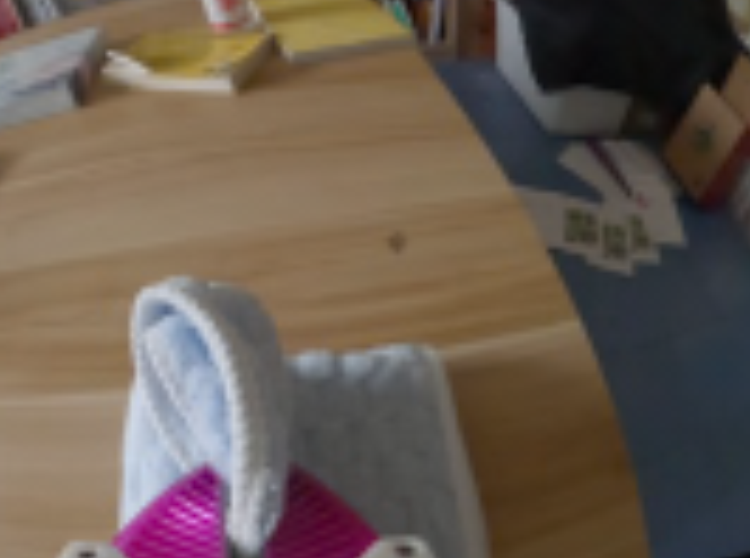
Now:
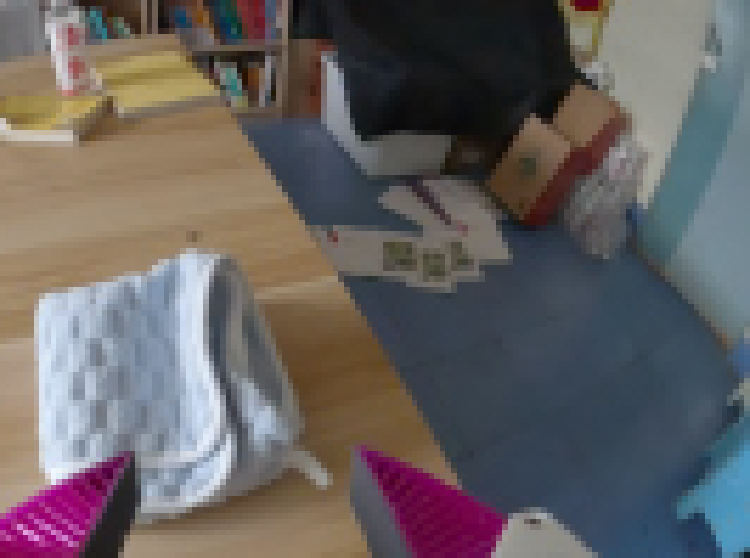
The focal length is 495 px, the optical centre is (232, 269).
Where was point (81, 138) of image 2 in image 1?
[240, 87]
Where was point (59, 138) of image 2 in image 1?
[211, 86]
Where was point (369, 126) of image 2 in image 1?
[550, 77]
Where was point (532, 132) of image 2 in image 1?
[707, 103]
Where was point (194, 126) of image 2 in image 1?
[383, 77]
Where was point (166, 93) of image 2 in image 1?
[342, 32]
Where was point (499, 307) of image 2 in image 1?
[672, 297]
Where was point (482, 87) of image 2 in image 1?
[659, 45]
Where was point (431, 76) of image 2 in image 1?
[611, 27]
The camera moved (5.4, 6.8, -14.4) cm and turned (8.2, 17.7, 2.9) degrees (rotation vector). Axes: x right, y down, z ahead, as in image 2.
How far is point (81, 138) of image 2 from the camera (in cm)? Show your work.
Match in image 1: (240, 87)
Lens distortion: too large to triangulate
Depth ≈ 73.6 cm
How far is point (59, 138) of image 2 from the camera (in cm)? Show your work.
Match in image 1: (211, 86)
Lens distortion: too large to triangulate
Depth ≈ 71.8 cm
